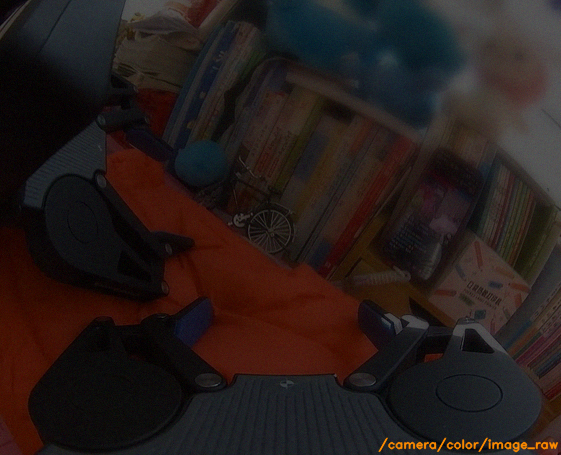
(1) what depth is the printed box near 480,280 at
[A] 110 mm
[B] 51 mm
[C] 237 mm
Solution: C
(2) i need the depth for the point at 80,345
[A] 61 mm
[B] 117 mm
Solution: A
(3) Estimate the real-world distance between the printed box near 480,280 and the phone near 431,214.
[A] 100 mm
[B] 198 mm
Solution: A
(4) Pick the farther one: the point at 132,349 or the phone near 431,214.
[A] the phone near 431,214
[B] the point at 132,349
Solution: A
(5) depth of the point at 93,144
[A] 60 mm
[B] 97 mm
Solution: B
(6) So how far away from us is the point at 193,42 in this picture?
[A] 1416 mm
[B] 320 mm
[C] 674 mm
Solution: B
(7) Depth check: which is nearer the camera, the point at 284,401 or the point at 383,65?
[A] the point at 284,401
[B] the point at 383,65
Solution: A
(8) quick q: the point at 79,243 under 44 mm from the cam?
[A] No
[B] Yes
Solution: A
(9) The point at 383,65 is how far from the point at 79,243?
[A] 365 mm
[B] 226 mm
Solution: A
